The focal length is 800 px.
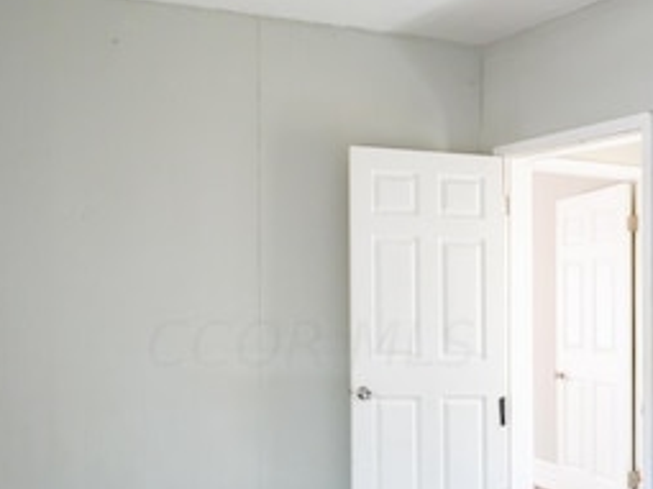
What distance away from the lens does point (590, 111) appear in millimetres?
3873

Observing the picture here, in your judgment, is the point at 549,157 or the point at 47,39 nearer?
the point at 47,39

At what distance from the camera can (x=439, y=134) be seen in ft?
14.9

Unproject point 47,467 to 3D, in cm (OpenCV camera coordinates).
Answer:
(-132, 105, 364)

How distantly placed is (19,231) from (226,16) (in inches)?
58.1

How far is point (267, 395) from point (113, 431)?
785 mm

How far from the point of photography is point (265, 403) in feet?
13.2

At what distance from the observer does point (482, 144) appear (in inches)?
181

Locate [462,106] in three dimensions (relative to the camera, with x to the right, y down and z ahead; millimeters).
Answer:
(752, -750, 4611)

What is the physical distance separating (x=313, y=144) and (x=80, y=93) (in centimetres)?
118

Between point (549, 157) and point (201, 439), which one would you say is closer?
point (201, 439)

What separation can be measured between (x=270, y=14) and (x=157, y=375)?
1.89 meters

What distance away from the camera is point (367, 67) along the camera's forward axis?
174 inches

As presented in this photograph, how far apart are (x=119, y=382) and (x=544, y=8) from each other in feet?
8.96

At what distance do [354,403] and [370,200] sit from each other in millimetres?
1032

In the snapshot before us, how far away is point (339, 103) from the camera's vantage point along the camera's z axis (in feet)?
14.3

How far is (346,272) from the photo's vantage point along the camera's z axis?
4254 mm

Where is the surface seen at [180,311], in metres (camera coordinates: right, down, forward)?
(-0.73, 0.34, 3.93)

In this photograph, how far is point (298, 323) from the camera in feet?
13.6

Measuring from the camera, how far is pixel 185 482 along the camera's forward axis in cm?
385
